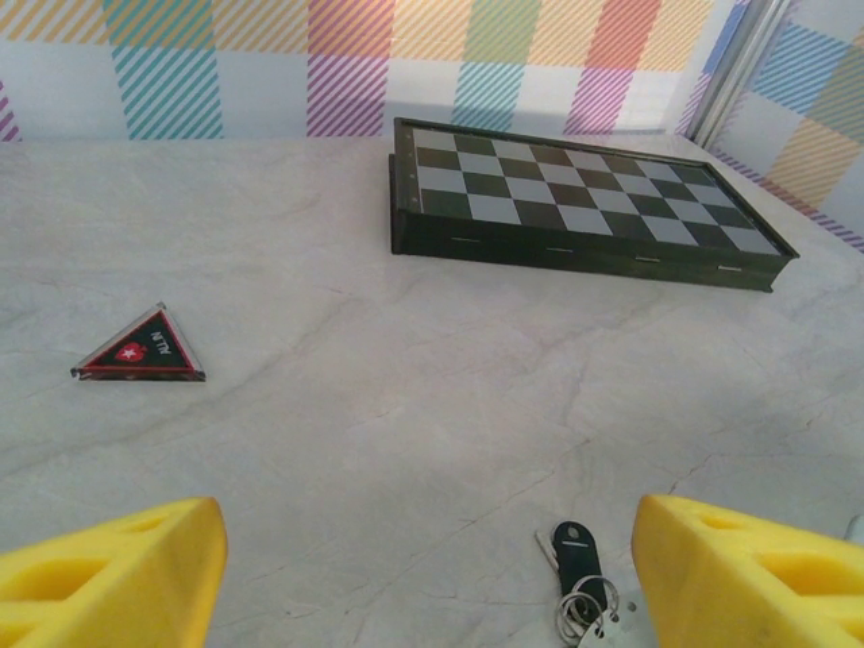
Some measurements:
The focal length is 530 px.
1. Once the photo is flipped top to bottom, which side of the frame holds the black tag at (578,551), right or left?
right
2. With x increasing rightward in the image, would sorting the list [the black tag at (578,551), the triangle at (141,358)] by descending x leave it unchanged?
yes
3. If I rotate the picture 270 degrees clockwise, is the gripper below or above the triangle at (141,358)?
above
